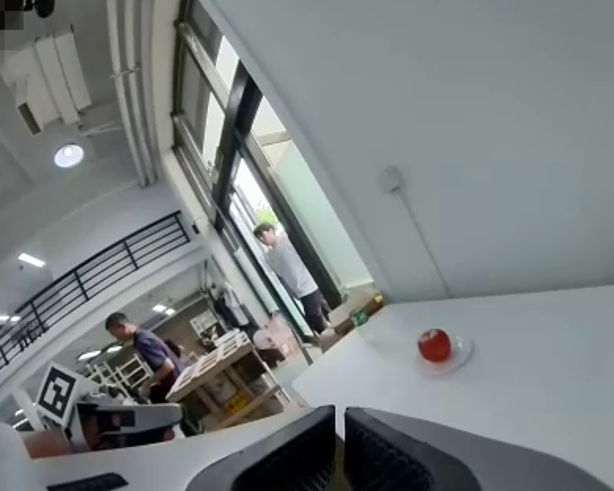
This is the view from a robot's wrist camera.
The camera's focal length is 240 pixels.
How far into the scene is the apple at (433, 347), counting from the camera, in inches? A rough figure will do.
18 inches
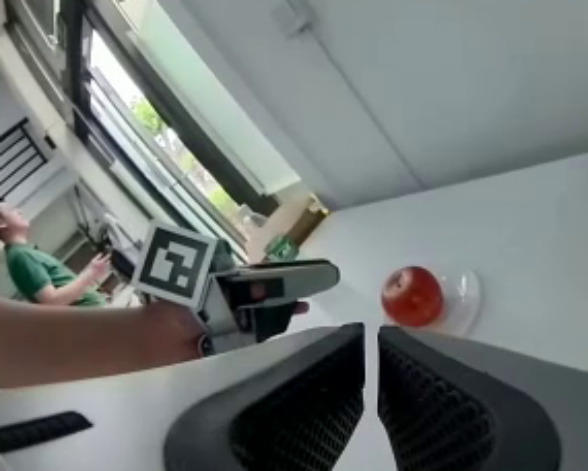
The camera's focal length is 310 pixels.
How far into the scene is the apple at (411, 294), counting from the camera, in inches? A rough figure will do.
15 inches
